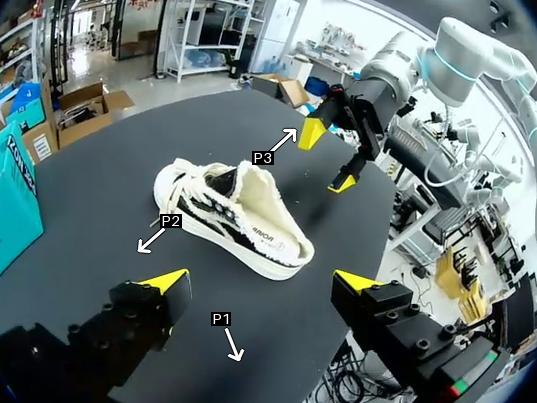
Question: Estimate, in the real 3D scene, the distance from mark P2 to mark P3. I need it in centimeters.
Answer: 53 centimetres

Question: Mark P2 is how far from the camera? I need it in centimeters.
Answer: 24 centimetres

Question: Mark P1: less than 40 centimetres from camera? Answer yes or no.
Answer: Yes

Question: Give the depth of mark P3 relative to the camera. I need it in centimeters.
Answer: 60 centimetres

